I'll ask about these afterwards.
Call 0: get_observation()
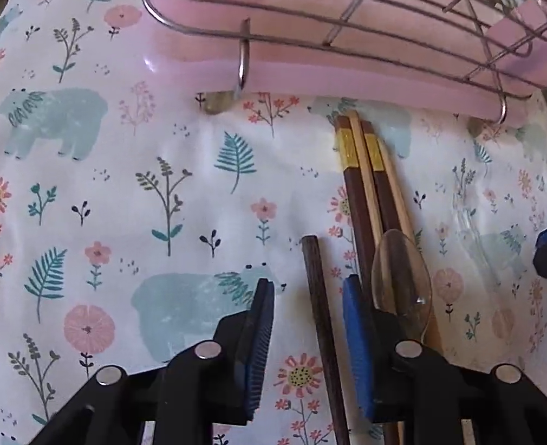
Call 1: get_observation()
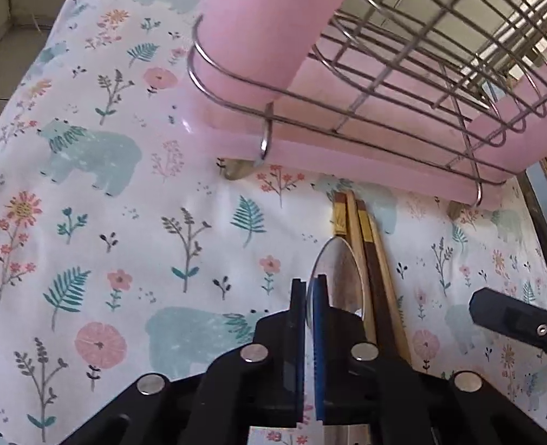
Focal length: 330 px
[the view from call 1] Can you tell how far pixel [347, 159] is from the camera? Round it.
18 cm.

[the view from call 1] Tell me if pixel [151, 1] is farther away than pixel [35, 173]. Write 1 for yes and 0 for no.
1

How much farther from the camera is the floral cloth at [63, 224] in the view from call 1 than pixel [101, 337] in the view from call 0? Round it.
2 cm.

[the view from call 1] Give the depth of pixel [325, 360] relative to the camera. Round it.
8 cm.

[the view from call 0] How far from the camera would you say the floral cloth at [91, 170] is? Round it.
13 cm.

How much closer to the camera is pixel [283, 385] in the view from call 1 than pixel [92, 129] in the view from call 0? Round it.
6 cm.

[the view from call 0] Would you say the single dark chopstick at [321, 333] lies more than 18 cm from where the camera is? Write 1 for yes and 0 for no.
0

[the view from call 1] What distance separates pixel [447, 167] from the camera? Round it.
20 cm.

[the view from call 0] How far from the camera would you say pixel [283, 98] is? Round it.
16 cm.

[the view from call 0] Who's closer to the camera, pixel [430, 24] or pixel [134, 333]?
Pixel [134, 333].

